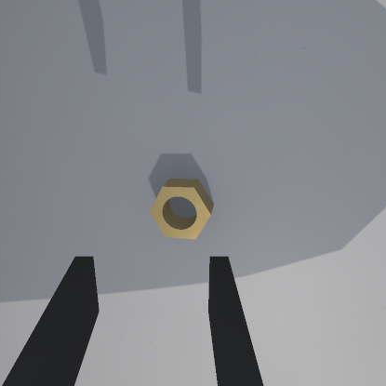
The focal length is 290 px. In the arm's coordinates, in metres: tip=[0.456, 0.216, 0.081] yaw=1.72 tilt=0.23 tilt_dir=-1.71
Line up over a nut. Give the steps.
Nut: pixel (175, 221)
Spot straight below the gripper: (191, 201)
Gap right in the image ≈ -0.009 m
Gap up in the image ≈ -0.011 m
Image right, in the arm's axes = (cos(yaw), sin(yaw)) = (cos(1.72), sin(1.72)) = (-0.149, 0.989)
Image up, in the arm's axes = (-sin(yaw), cos(yaw)) = (-0.989, -0.149)
Move = gap right × image right + gap up × image up = -0.009 × (-0.149, 0.989) + (-0.011) × (-0.989, -0.149) = (0.012, -0.007) m
Target = tip + move = (0.456, 0.216) + (0.012, -0.007) = (0.468, 0.209) m
Distance to move = √(0.012² + (-0.007)²) = 0.014 m
Already lined up (within 0.02 m)? 0.014 < 0.02, so yes
